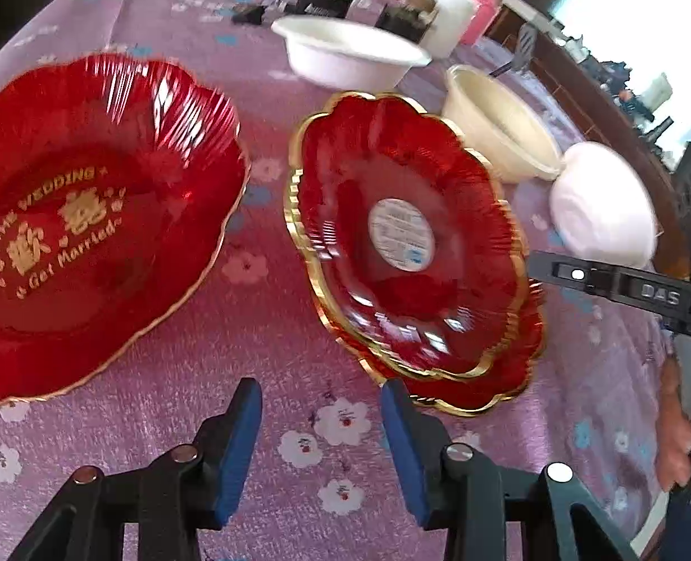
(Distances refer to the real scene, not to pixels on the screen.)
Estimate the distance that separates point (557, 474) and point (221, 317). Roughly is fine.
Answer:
14 centimetres.
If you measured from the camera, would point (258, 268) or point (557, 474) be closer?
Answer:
Point (557, 474).
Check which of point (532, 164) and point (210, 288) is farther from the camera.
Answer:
Point (532, 164).
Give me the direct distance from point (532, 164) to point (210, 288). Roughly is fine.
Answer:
26 centimetres.
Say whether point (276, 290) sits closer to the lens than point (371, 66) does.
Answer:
Yep.
